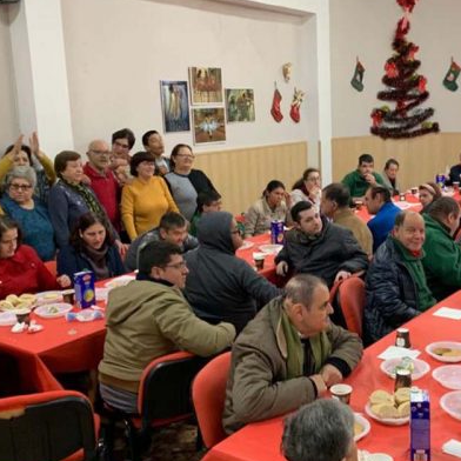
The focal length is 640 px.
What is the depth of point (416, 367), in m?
3.055
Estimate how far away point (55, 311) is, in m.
4.195
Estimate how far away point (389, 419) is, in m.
2.535
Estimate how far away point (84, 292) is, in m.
4.254
